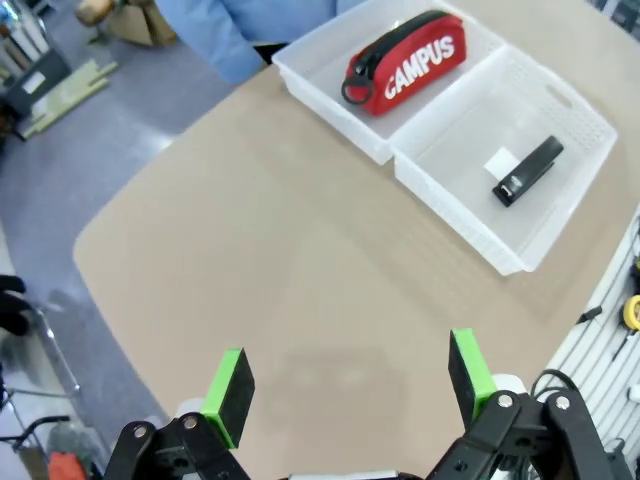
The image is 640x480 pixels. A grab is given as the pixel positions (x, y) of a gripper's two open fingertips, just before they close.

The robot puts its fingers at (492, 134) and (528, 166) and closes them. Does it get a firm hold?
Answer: No

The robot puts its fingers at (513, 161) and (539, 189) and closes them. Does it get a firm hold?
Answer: Yes

